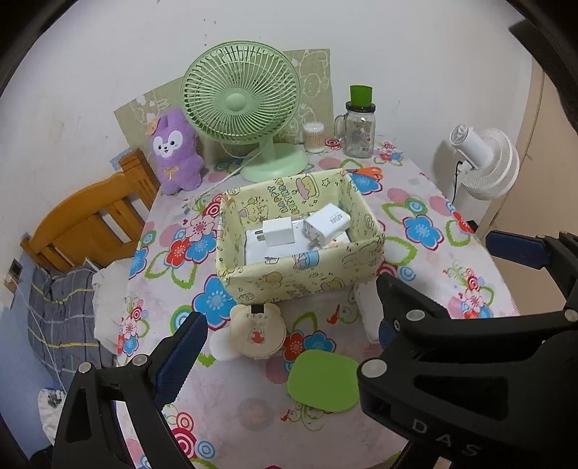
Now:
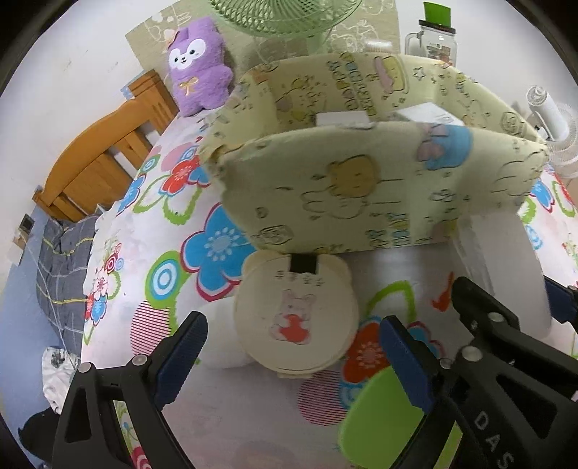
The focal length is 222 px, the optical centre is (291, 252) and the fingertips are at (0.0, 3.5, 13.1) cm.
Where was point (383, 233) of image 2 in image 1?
[295, 291]
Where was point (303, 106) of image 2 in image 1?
[255, 213]
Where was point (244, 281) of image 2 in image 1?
[232, 319]
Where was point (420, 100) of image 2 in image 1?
[327, 198]
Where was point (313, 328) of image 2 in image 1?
[265, 336]
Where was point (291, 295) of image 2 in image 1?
[254, 323]
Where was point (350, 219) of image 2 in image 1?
[277, 288]
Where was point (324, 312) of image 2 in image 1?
[270, 329]
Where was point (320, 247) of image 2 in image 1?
[267, 300]
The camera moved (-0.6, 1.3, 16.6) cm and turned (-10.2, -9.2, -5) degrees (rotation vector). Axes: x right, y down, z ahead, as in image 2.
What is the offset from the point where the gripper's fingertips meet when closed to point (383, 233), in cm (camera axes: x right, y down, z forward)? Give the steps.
In image 1: (295, 291)
Lens distortion: too large to triangulate
Depth by eye ≈ 12.3 cm
Right of the camera ≈ 5.4 cm
Down from the camera ≈ -1.1 cm
From the fingertips = (right, down, depth) - fingertips = (5.4, -1.1, 12.3) - (0.0, 3.5, 13.1) = (5.4, -4.6, -0.8) cm
Between the fingers? no
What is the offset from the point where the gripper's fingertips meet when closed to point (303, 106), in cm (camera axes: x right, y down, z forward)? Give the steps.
In image 1: (255, 213)
Lens distortion: too large to triangulate
Depth by eye ≈ 18.4 cm
Right of the camera ≈ 1.1 cm
Down from the camera ≈ -14.4 cm
From the fingertips = (right, down, depth) - fingertips = (1.1, -14.4, 18.4) - (0.0, 3.5, 13.1) = (1.1, -17.9, 5.3) cm
Between the fingers? no
